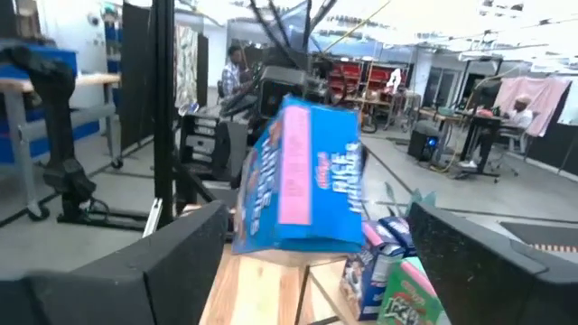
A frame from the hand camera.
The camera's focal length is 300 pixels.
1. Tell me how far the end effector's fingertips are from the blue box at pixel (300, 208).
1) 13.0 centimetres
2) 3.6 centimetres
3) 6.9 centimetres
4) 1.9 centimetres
4) 1.9 centimetres
